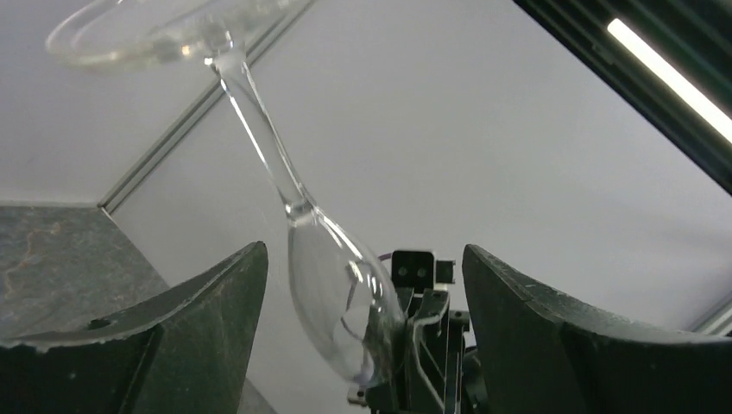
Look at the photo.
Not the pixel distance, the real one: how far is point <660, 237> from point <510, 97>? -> 15.4 in
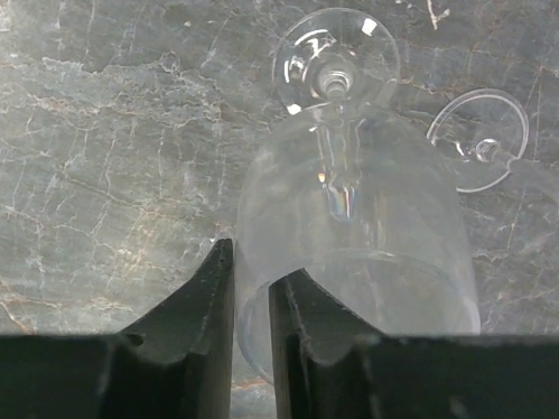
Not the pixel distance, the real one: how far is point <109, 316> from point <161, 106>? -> 5.7 in
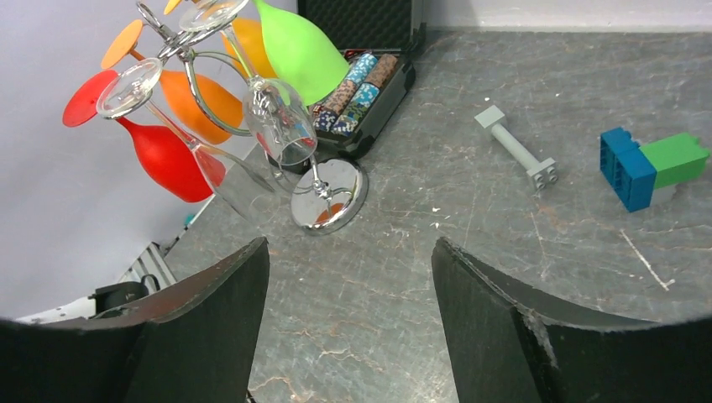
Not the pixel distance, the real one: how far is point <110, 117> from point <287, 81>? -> 7.5 in
